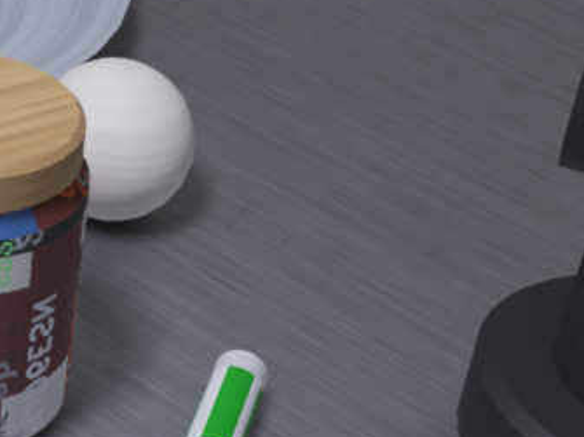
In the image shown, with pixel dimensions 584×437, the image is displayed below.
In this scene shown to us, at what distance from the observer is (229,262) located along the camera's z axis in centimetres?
58.9

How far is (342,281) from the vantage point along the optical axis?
590mm

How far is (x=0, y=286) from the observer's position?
449mm

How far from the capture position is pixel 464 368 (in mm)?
561

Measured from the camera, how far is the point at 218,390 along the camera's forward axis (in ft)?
1.661

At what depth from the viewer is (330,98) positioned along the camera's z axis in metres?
0.694
